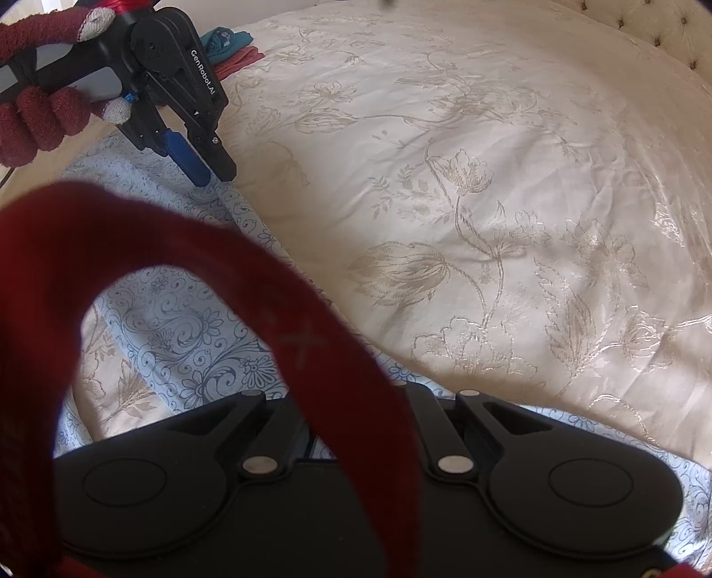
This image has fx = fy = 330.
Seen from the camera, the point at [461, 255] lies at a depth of 206 mm.
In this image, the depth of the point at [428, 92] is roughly 339 mm.
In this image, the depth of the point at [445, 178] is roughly 247 mm.
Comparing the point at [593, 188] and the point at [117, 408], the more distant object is the point at [593, 188].
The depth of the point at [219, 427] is 68 mm.
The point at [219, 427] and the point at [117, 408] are 160 mm apart.
